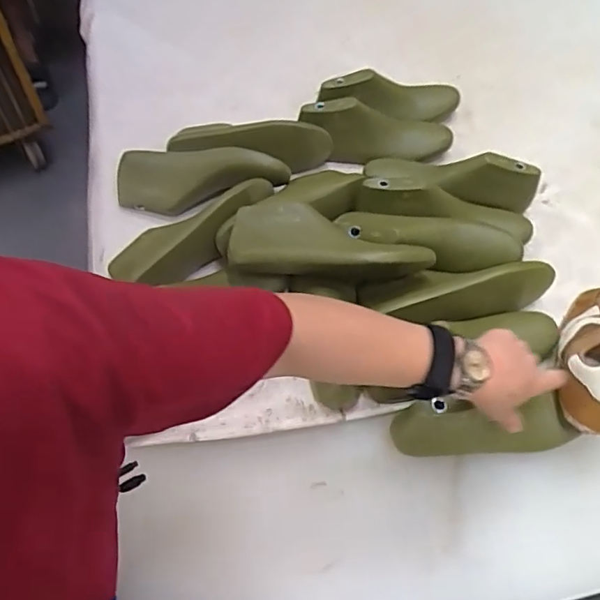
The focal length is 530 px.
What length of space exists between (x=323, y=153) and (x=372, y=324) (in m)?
0.446

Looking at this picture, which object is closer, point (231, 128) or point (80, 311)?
point (80, 311)

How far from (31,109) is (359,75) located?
1.211 meters

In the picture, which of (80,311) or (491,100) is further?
(491,100)

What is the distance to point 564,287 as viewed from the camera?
28.92 inches

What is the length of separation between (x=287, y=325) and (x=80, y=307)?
17.2 cm

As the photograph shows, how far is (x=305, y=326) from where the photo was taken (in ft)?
1.352

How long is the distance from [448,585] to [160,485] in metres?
0.310

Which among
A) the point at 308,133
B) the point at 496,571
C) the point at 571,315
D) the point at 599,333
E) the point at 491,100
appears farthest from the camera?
the point at 491,100

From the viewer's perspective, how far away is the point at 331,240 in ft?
2.100

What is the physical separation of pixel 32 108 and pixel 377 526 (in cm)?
158.5

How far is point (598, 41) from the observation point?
3.701ft

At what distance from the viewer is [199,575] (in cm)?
53.9

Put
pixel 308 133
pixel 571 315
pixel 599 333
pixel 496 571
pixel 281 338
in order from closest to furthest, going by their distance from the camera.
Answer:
pixel 281 338
pixel 496 571
pixel 599 333
pixel 571 315
pixel 308 133

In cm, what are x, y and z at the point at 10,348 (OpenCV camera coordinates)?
(-11.2, 1.9, 20.7)

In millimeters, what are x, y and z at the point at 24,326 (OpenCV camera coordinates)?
(-111, 11, 214)

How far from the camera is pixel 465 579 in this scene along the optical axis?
1.739 ft

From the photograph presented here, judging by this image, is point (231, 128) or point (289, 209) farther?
point (231, 128)

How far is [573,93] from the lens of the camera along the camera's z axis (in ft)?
3.441

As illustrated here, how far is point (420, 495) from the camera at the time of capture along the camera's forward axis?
574 mm

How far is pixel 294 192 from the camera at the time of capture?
0.725 metres

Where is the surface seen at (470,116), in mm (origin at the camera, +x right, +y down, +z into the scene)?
(295, -317, 923)

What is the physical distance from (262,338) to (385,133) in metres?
0.548
